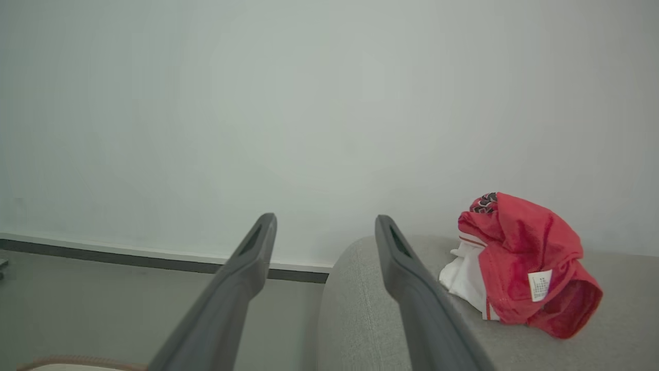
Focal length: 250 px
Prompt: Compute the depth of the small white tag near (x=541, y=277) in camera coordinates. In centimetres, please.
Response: 22 cm

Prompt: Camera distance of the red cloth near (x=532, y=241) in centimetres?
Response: 25 cm

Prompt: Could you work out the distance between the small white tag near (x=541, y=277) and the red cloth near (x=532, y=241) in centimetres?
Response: 4 cm

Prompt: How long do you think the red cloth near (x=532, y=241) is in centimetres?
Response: 16 cm

